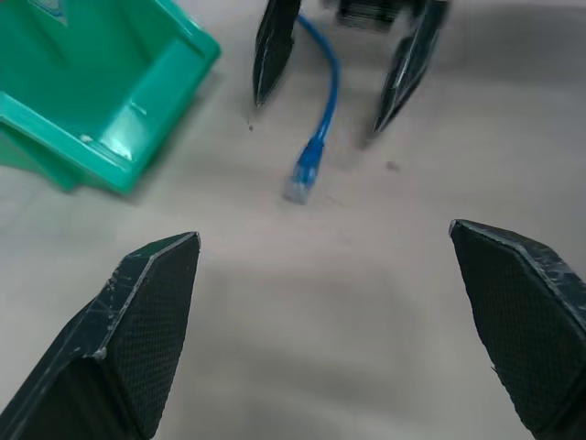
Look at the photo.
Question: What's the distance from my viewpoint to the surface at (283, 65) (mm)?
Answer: 216 millimeters

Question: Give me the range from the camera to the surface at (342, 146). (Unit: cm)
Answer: 19.5 centimeters

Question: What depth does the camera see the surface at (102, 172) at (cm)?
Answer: 18.8 centimeters

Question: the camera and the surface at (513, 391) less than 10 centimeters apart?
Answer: yes

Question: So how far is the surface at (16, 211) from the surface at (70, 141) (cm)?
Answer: 7.0 centimeters

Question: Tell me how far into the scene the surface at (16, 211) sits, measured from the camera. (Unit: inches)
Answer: 8.4 inches

